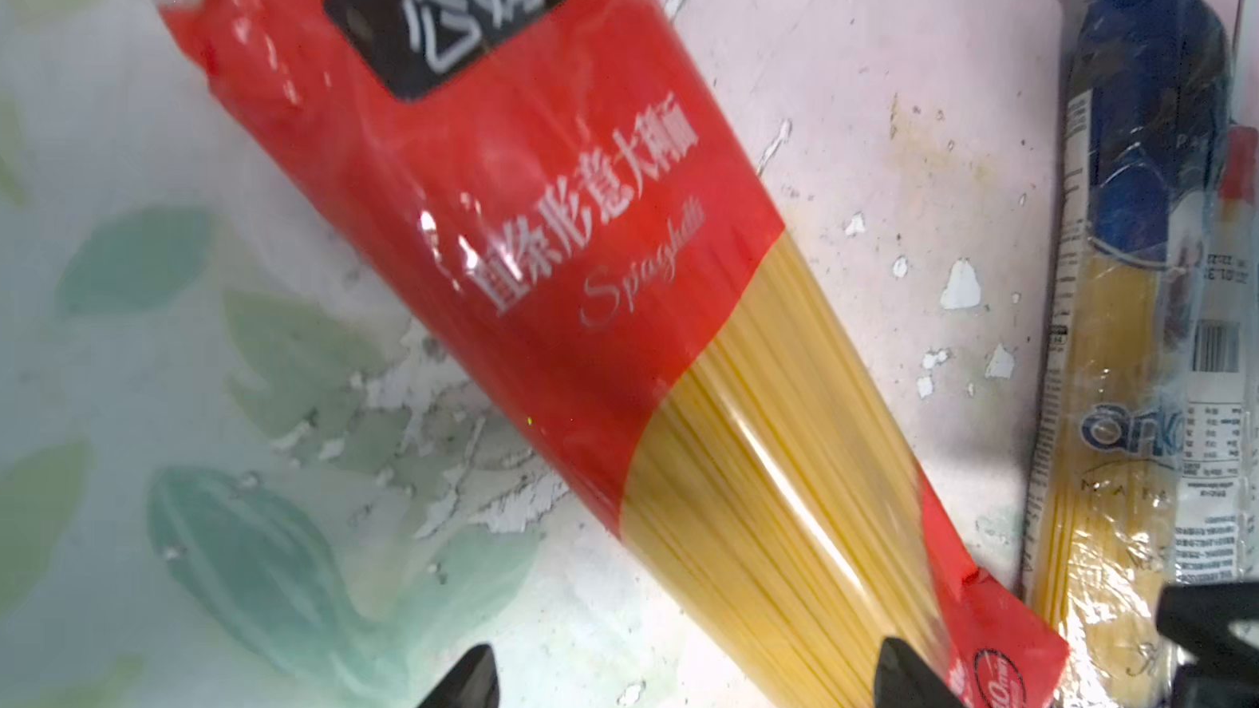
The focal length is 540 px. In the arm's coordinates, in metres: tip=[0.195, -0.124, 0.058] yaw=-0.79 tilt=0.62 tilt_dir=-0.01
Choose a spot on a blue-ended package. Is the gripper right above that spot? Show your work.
Blue-ended package: pixel (1147, 98)
Spot straight below the gripper: (601, 545)
Offset right in the image ≈ 0.184 m
Offset up in the image ≈ 0.125 m
Image right, in the arm's axes = (cos(yaw), sin(yaw)) = (cos(-0.79), sin(-0.79)) = (0.704, -0.710)
Image up, in the arm's axes = (-sin(yaw), cos(yaw)) = (0.710, 0.704)
Move = offset right * image right + offset up * image up = 0.184 * (0.704, -0.710) + 0.125 * (0.710, 0.704) = (0.218, -0.043) m
New position = tip + move = (0.195, -0.124) + (0.218, -0.043) = (0.413, -0.167) m
Length of the move = sqrt(0.218^2 + (-0.043)^2) = 0.222 m
Lined up (within 0.02 m)? 0.222 >= 0.02, so no
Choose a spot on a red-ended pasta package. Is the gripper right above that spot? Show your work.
Red-ended pasta package: pixel (429, 35)
Spot straight below the gripper: (601, 545)
Offset right in the image ≈ -0.039 m
Offset up in the image ≈ 0.097 m
Image right, in the arm's axes = (cos(yaw), sin(yaw)) = (cos(-0.79), sin(-0.79)) = (0.704, -0.710)
Image up, in the arm's axes = (-sin(yaw), cos(yaw)) = (0.710, 0.704)
Move = offset right * image right + offset up * image up = -0.039 * (0.704, -0.710) + 0.097 * (0.710, 0.704) = (0.041, 0.096) m
New position = tip + move = (0.195, -0.124) + (0.041, 0.096) = (0.236, -0.028) m
Length of the move = sqrt(0.041^2 + 0.096^2) = 0.104 m
Lined up (within 0.02 m)? 0.104 >= 0.02, so no
